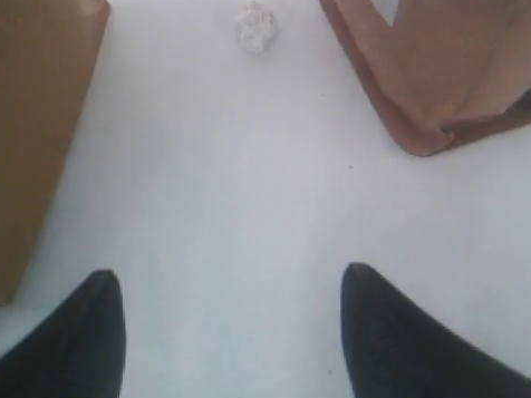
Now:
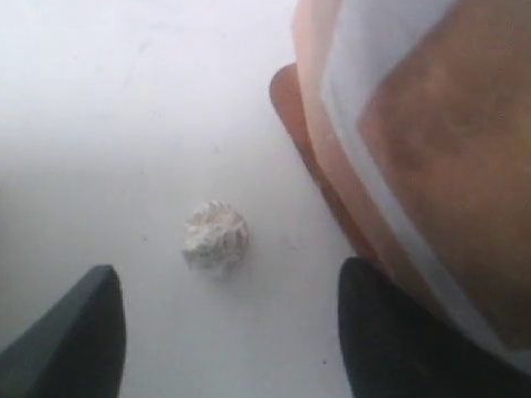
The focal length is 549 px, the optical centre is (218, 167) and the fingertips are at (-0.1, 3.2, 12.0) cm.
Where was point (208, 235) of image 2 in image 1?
[251, 13]
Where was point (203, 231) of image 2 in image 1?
[248, 11]
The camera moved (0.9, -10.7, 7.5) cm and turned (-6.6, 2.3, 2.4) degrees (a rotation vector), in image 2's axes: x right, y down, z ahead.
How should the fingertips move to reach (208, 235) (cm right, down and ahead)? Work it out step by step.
In image 1: (251, 13)
Lens distortion: small
Corrected for the turn = (251, 13) rotated by (6.6, -2.3, -2.4) degrees = (222, -58)
Parallax in y = -58 - 235 = -293 px
Pixels from centre = -58 - 167 = -225 px
Depth = (focal length * move down - pixels from centre * move ahead) / parallax = (549 * (-10.7) - (-225) * 7.5) / (-293) = (-5874.3 - (-1687.5)) / (-293) = -4186.8 / (-293) = 14.3 cm
Right of the camera = (x - centre x) * depth / focal length = (208 - 218) * 14.3 / 549 = -0.3 cm
Down from the camera = (y - centre y) * depth / focal length = (235 - 167) * 14.3 / 549 = 1.8 cm
Offset = (right, down, depth) - fingertips = (-0.3, 1.8, 14.3) - (-0.1, 3.2, 12.0) = (-0.2, -1.4, 2.3) cm
If I closed now, would that point be between the fingertips? no
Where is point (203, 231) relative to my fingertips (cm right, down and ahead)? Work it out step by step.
In image 1: (248, 11)
Lens distortion: small
Corrected for the turn = (248, 11) rotated by (6.6, -2.3, -2.4) degrees = (219, -60)
Parallax in y = -60 - 231 = -291 px
Pixels from centre = -60 - 167 = -227 px
Depth = (focal length * move down - pixels from centre * move ahead) / parallax = (549 * (-10.7) - (-227) * 7.5) / (-291) = (-5874.3 - (-1702.5)) / (-291) = -4171.8 / (-291) = 14.3 cm
Right of the camera = (x - centre x) * depth / focal length = (203 - 218) * 14.3 / 549 = -0.4 cm
Down from the camera = (y - centre y) * depth / focal length = (231 - 167) * 14.3 / 549 = 1.7 cm
Offset = (right, down, depth) - fingertips = (-0.4, 1.7, 14.3) - (-0.1, 3.2, 12.0) = (-0.3, -1.5, 2.3) cm
If I closed now, would that point be between the fingertips? no
